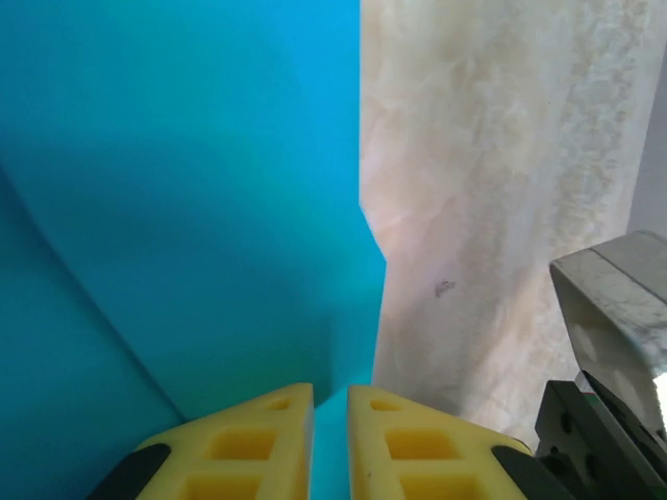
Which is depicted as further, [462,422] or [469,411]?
[469,411]

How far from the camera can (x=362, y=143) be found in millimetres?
94

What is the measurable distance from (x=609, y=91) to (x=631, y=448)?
249mm

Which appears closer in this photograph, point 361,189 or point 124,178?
point 124,178

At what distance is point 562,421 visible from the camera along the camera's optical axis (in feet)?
0.387

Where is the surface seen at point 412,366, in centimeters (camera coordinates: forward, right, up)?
(13.6, 2.8, -3.7)

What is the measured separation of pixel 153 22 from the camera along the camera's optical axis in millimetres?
55

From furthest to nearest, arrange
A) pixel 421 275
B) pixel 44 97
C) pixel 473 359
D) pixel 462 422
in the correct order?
pixel 473 359 → pixel 421 275 → pixel 462 422 → pixel 44 97

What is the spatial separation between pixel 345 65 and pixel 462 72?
53 millimetres

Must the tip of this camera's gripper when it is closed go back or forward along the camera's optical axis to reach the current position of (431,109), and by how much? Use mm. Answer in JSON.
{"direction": "forward", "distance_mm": 18}

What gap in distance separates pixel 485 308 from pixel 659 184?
47.5 centimetres

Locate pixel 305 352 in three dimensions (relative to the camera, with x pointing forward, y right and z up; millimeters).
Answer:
(94, -5, -23)

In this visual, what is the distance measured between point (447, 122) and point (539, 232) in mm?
122

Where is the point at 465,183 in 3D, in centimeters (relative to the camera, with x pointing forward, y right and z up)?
(13.7, 4.6, 2.3)

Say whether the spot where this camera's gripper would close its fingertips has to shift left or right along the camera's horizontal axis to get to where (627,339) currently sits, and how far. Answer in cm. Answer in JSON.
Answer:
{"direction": "right", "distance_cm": 5.5}

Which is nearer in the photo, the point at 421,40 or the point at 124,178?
the point at 124,178

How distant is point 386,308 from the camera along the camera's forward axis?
0.381ft

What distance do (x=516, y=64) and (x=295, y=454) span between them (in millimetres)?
150

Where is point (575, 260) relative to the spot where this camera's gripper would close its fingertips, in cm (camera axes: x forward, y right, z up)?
(0.3, 5.8, 3.3)

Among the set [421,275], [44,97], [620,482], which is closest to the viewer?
[44,97]

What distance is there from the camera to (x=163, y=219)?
63 mm

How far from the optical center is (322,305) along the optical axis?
9.5 cm

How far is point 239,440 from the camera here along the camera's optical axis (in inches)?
2.80

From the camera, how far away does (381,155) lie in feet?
0.328

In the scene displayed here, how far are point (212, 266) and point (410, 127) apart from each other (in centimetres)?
6.5

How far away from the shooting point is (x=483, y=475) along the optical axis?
5.7cm

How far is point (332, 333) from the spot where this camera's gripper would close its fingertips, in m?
0.016
